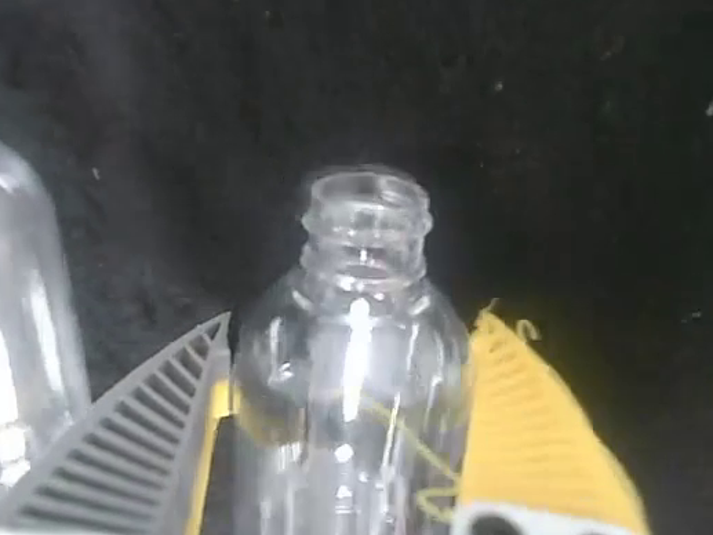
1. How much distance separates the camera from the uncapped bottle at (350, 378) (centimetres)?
Around 12.9 cm.
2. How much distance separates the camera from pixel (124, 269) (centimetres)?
Around 12.8 cm.
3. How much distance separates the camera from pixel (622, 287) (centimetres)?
Around 13.5 cm.
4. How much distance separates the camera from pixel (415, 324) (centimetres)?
Around 13.5 cm.
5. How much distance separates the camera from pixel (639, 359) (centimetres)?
Around 14.3 cm.
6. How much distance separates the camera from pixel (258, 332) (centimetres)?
Around 13.6 cm.
